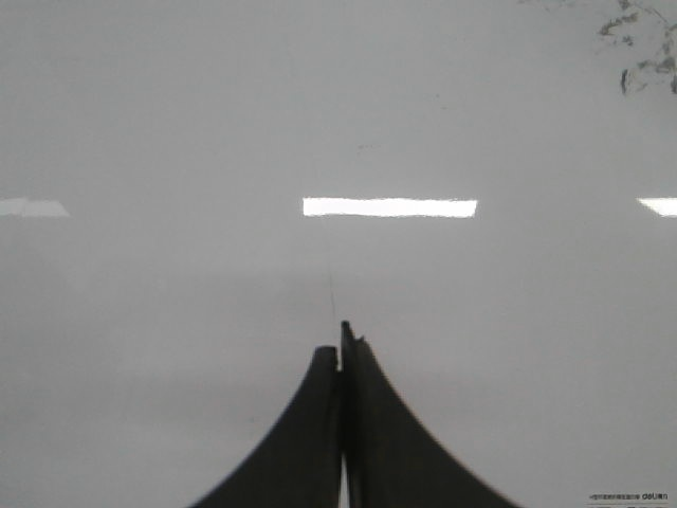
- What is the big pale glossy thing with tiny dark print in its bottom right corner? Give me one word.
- Whiteboard
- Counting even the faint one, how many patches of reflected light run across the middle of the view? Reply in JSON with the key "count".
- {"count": 3}
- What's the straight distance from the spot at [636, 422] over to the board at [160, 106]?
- 34.4cm.
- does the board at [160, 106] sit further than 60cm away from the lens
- Nope.
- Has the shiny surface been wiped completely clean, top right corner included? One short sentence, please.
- No, there are still dark smudges in the top right corner.
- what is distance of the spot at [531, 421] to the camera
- 31.5cm.
